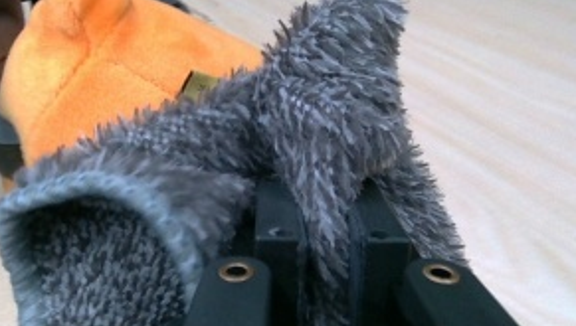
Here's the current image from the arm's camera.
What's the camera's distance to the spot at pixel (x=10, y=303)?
Roughly 19 centimeters.

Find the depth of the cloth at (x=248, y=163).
10 centimeters from the camera.

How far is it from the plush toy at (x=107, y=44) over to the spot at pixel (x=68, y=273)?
They're about 8 centimeters apart.

